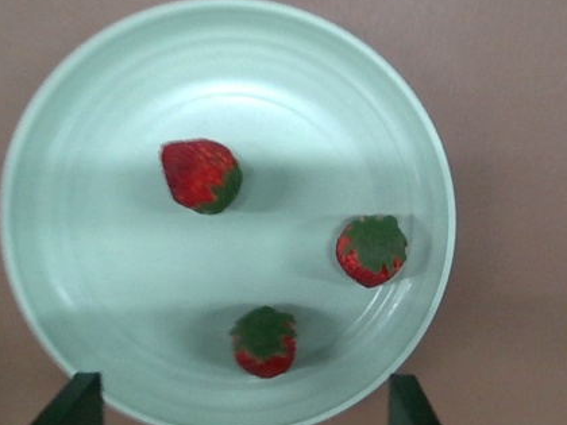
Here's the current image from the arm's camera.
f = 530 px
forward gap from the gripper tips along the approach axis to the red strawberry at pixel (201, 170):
6.0 centimetres.
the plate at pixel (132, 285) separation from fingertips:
10.7 centimetres.
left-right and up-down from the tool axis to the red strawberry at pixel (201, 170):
Left by 2.2 centimetres, then up by 6.6 centimetres.
